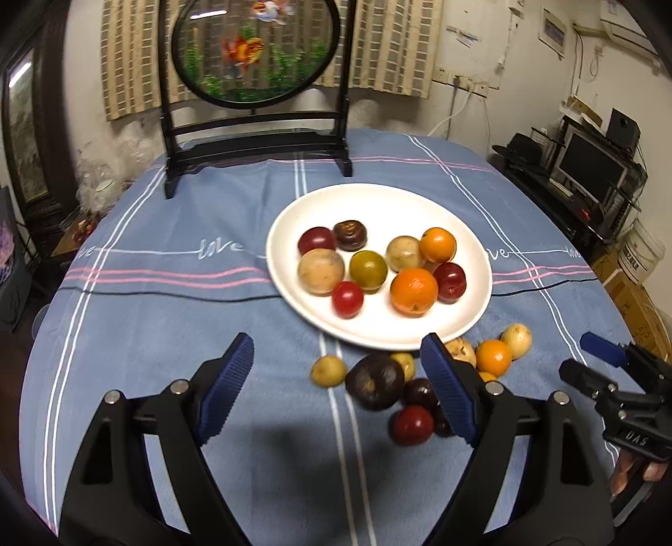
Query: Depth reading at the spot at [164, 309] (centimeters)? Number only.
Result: 22.4
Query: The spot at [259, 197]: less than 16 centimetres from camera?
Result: nope
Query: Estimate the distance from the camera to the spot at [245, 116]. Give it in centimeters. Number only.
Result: 39.6
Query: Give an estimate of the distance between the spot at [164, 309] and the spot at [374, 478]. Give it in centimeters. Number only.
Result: 25.0
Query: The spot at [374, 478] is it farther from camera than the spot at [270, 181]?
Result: nope
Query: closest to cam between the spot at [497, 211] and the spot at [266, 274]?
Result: spot at [266, 274]
